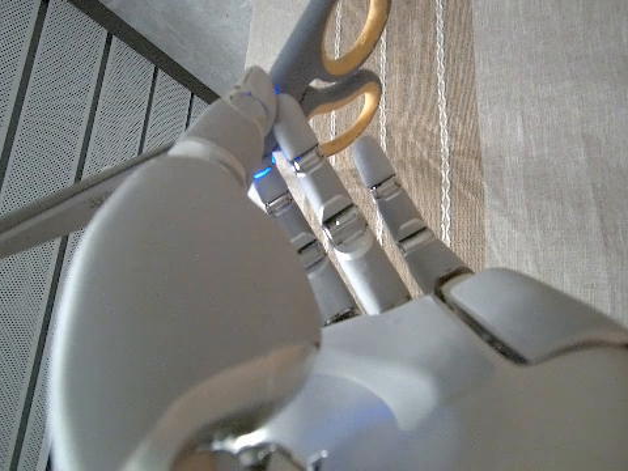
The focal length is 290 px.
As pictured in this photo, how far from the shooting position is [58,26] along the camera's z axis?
3.370 ft

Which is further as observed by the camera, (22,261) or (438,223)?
(22,261)

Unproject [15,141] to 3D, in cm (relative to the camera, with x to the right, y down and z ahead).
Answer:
(-98.1, -28.1, 93.8)

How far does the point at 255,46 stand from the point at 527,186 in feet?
2.442

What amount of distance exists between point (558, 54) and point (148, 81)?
144.2 cm

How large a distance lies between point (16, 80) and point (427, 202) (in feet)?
4.297

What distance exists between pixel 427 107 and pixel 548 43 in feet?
0.611

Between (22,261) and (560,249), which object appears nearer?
(560,249)

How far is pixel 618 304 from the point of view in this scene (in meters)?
0.370

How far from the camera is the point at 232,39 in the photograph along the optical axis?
1.236 meters

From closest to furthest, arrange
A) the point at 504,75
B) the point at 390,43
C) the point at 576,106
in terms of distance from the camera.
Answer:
the point at 576,106 → the point at 504,75 → the point at 390,43

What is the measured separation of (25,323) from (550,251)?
1.448 meters

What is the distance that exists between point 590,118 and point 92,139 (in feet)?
4.746

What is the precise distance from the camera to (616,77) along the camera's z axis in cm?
42.1

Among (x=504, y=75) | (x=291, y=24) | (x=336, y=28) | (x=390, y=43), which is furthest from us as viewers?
(x=291, y=24)

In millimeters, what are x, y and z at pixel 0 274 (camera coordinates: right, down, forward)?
(-1019, 116, 920)

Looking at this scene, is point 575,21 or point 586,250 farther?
point 575,21

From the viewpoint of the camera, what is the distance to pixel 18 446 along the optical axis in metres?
0.949

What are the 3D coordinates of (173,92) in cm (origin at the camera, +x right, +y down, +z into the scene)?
(-67.7, -63.1, 139.7)

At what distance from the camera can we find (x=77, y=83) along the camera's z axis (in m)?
1.077

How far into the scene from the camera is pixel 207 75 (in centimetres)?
146.4

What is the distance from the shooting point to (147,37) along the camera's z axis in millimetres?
1267

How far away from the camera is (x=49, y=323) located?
39.99 inches
